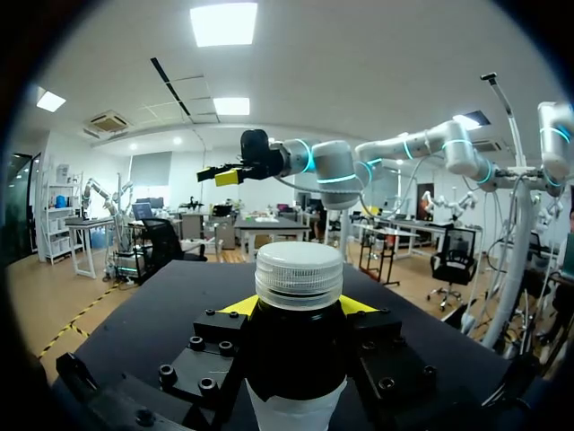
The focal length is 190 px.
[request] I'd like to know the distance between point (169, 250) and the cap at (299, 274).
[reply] 189.3 centimeters
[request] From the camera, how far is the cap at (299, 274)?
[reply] It's about 8.4 centimeters away.
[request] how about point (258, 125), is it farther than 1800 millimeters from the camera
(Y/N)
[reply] Y.
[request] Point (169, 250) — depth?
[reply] Depth: 153.8 centimeters.
